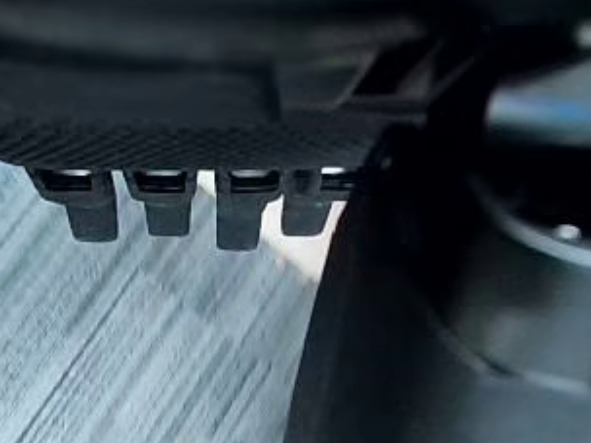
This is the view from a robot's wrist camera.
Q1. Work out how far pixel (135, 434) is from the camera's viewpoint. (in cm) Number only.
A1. 54.7

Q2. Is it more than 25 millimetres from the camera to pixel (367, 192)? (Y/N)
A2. Y.

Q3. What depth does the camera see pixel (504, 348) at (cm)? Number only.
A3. 4.4

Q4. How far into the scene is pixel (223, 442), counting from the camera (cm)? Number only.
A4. 59.0

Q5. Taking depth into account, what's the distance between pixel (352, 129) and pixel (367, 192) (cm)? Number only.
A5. 1.8

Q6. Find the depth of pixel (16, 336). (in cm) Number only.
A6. 51.8

